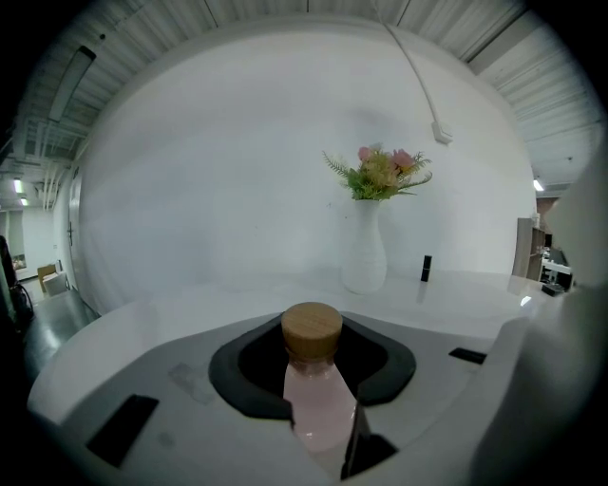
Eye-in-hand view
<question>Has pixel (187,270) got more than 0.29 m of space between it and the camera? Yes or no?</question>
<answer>Yes.</answer>
